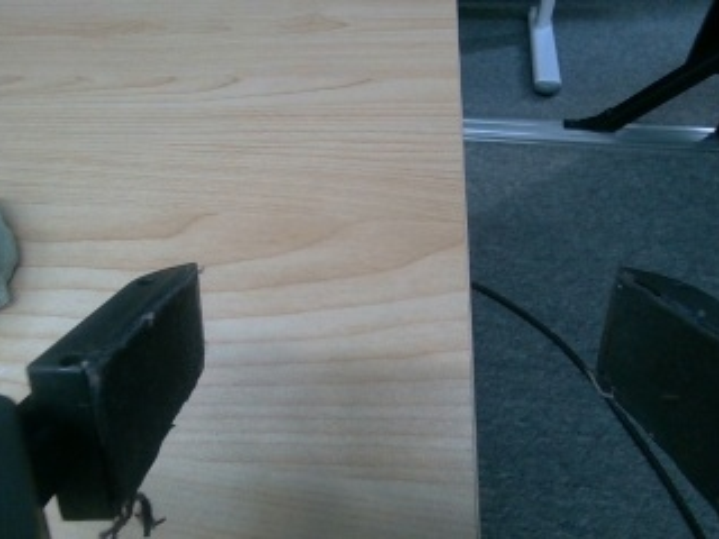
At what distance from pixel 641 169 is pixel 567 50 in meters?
0.513

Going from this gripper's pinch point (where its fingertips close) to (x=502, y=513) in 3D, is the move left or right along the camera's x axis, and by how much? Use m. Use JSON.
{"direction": "right", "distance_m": 0.182}

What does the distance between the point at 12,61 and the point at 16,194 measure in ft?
0.428

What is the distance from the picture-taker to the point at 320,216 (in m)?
0.174

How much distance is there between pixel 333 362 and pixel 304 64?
0.577 feet

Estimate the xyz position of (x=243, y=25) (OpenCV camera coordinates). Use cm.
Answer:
(-6.8, -14.3, 28.4)

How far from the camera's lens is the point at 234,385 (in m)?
0.132

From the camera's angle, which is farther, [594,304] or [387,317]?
[594,304]

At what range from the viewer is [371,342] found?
0.458 ft

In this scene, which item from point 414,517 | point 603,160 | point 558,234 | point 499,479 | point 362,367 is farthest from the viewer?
point 603,160

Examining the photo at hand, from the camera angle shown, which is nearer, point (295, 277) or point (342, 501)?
point (342, 501)

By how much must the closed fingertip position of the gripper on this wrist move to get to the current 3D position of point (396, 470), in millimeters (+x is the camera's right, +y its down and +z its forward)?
(2, 41, 3)

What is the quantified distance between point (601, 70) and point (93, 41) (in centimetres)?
135.2

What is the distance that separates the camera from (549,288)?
86.8 centimetres

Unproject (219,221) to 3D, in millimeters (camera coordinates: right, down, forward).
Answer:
(-50, -17, 174)

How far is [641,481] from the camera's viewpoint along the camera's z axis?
65.7cm

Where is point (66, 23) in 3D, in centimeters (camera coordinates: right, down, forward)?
(-18.3, -15.4, 30.0)

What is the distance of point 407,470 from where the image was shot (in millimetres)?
116

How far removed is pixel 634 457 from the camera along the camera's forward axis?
26.71 inches

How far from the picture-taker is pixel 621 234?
3.103 feet

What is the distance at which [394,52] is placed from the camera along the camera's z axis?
0.832 ft

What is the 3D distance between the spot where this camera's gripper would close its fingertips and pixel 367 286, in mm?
40

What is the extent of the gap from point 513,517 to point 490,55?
3.959ft

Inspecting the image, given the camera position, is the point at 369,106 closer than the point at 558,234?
Yes

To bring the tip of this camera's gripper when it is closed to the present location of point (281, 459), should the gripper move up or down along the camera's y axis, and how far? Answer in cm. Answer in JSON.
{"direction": "down", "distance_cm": 4.0}

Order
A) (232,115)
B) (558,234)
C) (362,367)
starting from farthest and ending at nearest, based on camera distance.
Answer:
(558,234), (232,115), (362,367)
